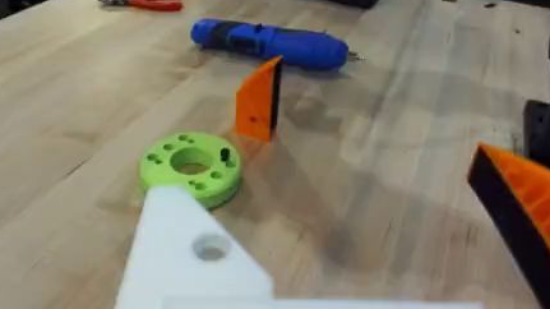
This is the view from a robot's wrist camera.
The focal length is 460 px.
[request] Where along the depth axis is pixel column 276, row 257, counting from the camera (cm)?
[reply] 35.4
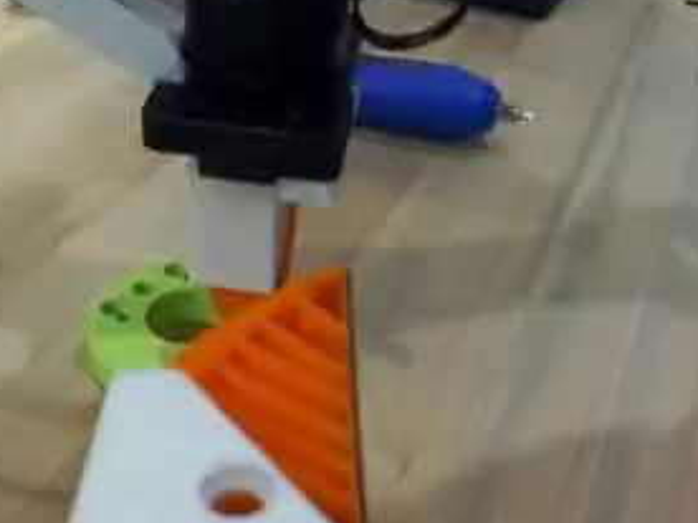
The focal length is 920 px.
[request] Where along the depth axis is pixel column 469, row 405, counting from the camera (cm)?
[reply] 40.0
